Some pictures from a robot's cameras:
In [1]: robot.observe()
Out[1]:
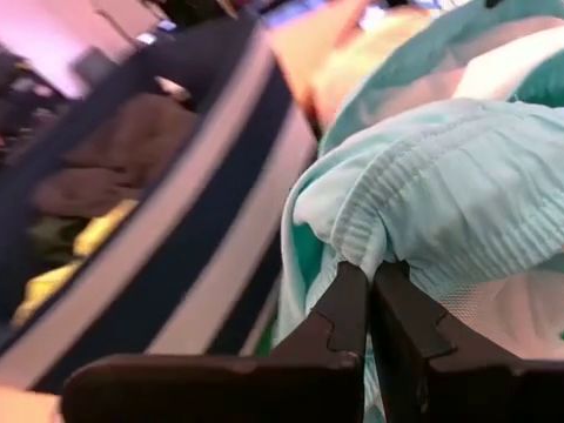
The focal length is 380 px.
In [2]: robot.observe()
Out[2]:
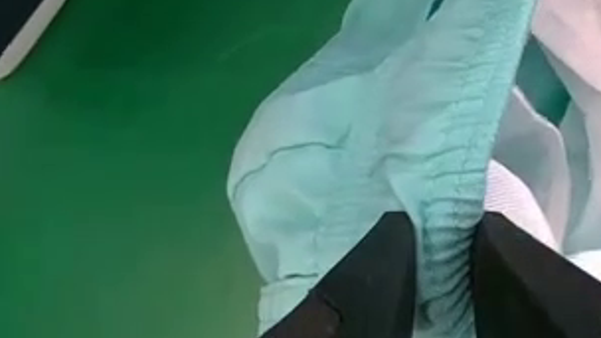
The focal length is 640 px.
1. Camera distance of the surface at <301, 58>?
Approximately 12.2 inches.
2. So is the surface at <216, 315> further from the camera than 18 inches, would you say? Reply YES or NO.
NO.
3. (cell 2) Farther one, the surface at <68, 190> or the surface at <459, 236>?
The surface at <68, 190>.
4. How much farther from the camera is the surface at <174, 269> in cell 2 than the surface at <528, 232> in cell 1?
8.3 inches.
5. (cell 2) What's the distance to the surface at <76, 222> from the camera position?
Approximately 12.4 inches.
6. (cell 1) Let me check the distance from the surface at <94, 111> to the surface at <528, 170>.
Approximately 21.4 inches.
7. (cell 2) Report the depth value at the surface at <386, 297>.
Approximately 2.9 inches.
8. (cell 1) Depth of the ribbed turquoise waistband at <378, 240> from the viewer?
Approximately 3.9 inches.
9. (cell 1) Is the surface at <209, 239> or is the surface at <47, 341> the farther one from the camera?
The surface at <209, 239>.
